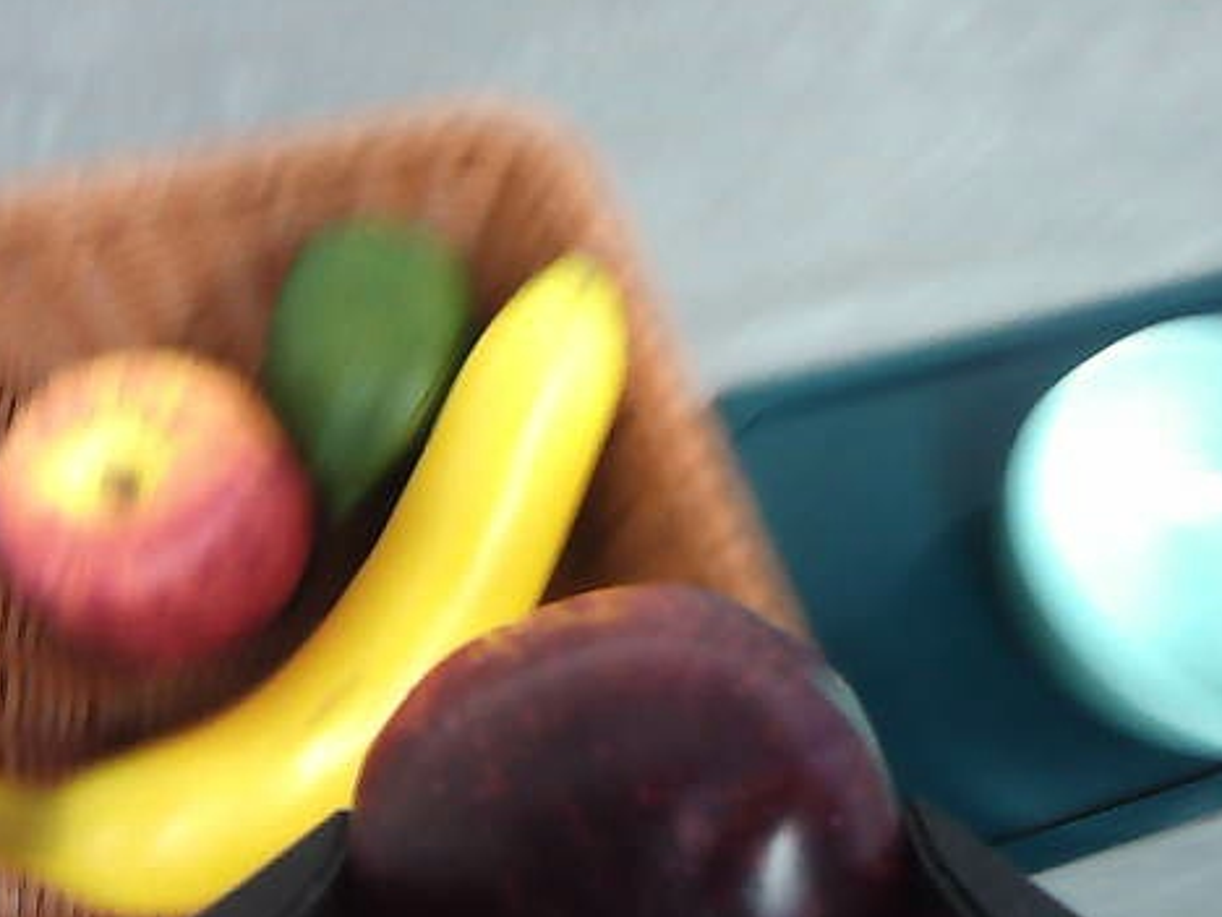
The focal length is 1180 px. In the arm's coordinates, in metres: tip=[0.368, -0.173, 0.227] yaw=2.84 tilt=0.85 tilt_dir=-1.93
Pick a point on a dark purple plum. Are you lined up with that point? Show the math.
Dark purple plum: pixel (630, 881)
Spot straight below the gripper: (645, 840)
Offset right in the picture ~ -0.003 m
Offset up in the picture ~ -0.010 m
Picture right, in the arm's axes = (cos(yaw), sin(yaw)) = (cos(2.84), sin(2.84)) = (-0.955, 0.297)
Picture up, in the arm's axes = (-sin(yaw), cos(yaw)) = (-0.297, -0.955)
Move = offset right * picture right + offset up * picture up = -0.003 * (-0.955, 0.297) + (-0.010) * (-0.297, -0.955) = (0.006, 0.009) m
New position = tip + move = (0.368, -0.173) + (0.006, 0.009) = (0.374, -0.164) m
Distance to move = sqrt(0.006**2 + 0.009**2) = 0.011 m
Lined up (within 0.02 m)? 0.011 < 0.02, so yes
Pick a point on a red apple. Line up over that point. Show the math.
Red apple: pixel (150, 505)
Spot straight below the gripper: (645, 840)
Offset right in the picture ~ -0.102 m
Offset up in the picture ~ 0.102 m
Picture right, in the arm's axes = (cos(yaw), sin(yaw)) = (cos(2.84), sin(2.84)) = (-0.955, 0.297)
Picture up, in the arm's axes = (-sin(yaw), cos(yaw)) = (-0.297, -0.955)
Move = offset right * picture right + offset up * picture up = -0.102 * (-0.955, 0.297) + 0.102 * (-0.297, -0.955) = (0.067, -0.128) m
New position = tip + move = (0.368, -0.173) + (0.067, -0.128) = (0.435, -0.301) m
Distance to move = sqrt(0.067**2 + (-0.128)**2) = 0.144 m
Lined up before the move (within 0.02 m)? 0.144 >= 0.02, so no
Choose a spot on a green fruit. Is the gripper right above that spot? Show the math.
Green fruit: pixel (369, 348)
Spot straight below the gripper: (645, 840)
Offset right in the picture ~ -0.059 m
Offset up in the picture ~ 0.153 m
Picture right, in the arm's axes = (cos(yaw), sin(yaw)) = (cos(2.84), sin(2.84)) = (-0.955, 0.297)
Picture up, in the arm's axes = (-sin(yaw), cos(yaw)) = (-0.297, -0.955)
Move = offset right * picture right + offset up * picture up = -0.059 * (-0.955, 0.297) + 0.153 * (-0.297, -0.955) = (0.011, -0.164) m
New position = tip + move = (0.368, -0.173) + (0.011, -0.164) = (0.379, -0.337) m
Distance to move = sqrt(0.011**2 + (-0.164)**2) = 0.164 m
Lined up (within 0.02 m)? 0.164 >= 0.02, so no
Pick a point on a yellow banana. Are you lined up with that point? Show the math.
Yellow banana: pixel (343, 662)
Spot straight below the gripper: (645, 840)
Offset right in the picture ~ -0.061 m
Offset up in the picture ~ 0.077 m
Picture right, in the arm's axes = (cos(yaw), sin(yaw)) = (cos(2.84), sin(2.84)) = (-0.955, 0.297)
Picture up, in the arm's axes = (-sin(yaw), cos(yaw)) = (-0.297, -0.955)
Move = offset right * picture right + offset up * picture up = -0.061 * (-0.955, 0.297) + 0.077 * (-0.297, -0.955) = (0.035, -0.092) m
New position = tip + move = (0.368, -0.173) + (0.035, -0.092) = (0.403, -0.265) m
Distance to move = sqrt(0.035**2 + (-0.092)**2) = 0.098 m
Lined up (within 0.02 m)? 0.098 >= 0.02, so no
